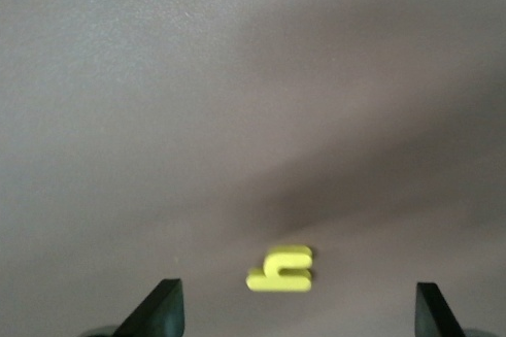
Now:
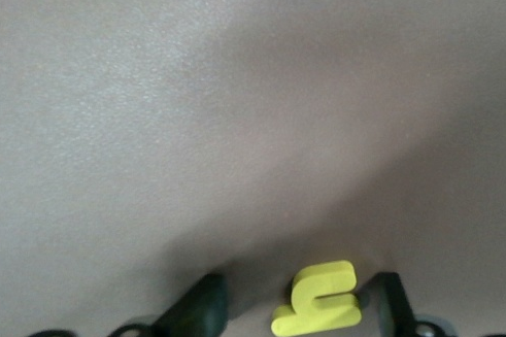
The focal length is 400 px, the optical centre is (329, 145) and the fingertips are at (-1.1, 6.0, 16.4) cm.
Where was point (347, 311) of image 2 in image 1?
[302, 281]
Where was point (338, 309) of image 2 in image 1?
[296, 279]
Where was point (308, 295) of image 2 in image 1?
[275, 265]
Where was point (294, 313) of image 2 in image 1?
[264, 276]
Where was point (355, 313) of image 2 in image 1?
[307, 283]
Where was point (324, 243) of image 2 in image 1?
[292, 228]
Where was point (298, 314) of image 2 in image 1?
[267, 277]
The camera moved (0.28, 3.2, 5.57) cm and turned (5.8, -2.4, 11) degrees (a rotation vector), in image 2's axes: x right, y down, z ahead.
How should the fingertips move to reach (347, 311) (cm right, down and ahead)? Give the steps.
In image 1: (302, 281)
Lens distortion: small
With the camera's turn undone = (302, 281) rotated by (-5.8, 2.4, -11) degrees = (349, 329)
Shift in y = 329 - 311 = 18 px
Pixels from centre = 329 - 145 = 184 px
Depth = (focal length * move down - pixels from centre * move ahead) / shift = (400 * 3.2 - 184 * 5.57) / 18 = (1280 - 1024.88) / 18 = 255.12 / 18 = 14.2 cm
Right of the camera = (x - centre x) * depth / focal length = (347 - 329) * 14.2 / 400 = 0.6 cm
Down from the camera = (y - centre y) * depth / focal length = (311 - 145) * 14.2 / 400 = 5.9 cm
Offset = (right, down, depth) - fingertips = (0.6, 5.9, 14.2) - (-1.1, 6.0, 16.4) = (1.7, -0.1, -2.2) cm
Is that point where the fingertips would close? yes
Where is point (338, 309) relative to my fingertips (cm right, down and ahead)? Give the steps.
In image 1: (296, 279)
Lens distortion: small
With the camera's turn undone = (296, 279) rotated by (-5.8, 2.4, -11) degrees = (343, 328)
Shift in y = 328 - 309 = 19 px
Pixels from centre = 328 - 145 = 183 px
Depth = (focal length * move down - pixels from centre * move ahead) / shift = (400 * 3.2 - 183 * 5.57) / 19 = (1280 - 1019.31) / 19 = 260.69 / 19 = 13.7 cm
Right of the camera = (x - centre x) * depth / focal length = (338 - 329) * 13.7 / 400 = 0.3 cm
Down from the camera = (y - centre y) * depth / focal length = (309 - 145) * 13.7 / 400 = 5.6 cm
Offset = (right, down, depth) - fingertips = (0.3, 5.6, 13.7) - (-1.1, 6.0, 16.4) = (1.4, -0.4, -2.7) cm
Is that point where the fingertips would close? maybe
